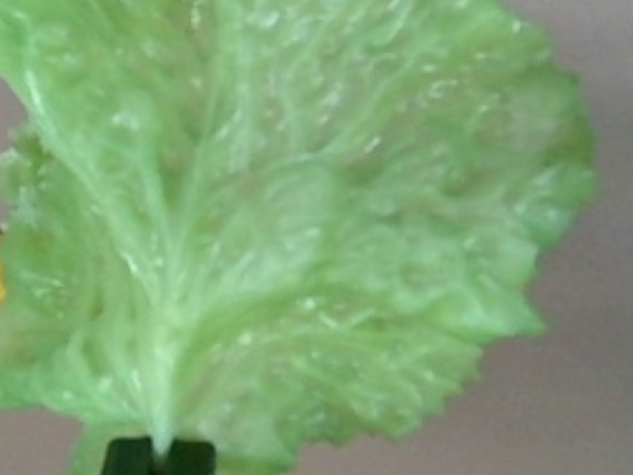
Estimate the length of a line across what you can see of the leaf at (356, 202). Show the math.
Physical size ≈ 9.8 cm
Endpoints: (1, 191), (579, 210)
Size in the image = sqrt((579 - 1)^2 + (210 - 191)^2) = 578 px
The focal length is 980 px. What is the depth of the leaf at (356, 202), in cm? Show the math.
Depth = focal length * physical size / size in the image = 980 * 9.8 / 578 = 16.6 cm
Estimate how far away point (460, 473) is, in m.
0.43
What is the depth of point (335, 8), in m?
0.16
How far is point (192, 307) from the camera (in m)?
0.16
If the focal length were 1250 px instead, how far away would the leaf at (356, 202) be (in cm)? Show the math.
Depth = focal length * physical size / size in the image = 1250 * 9.8 / 578 = 21.2 cm
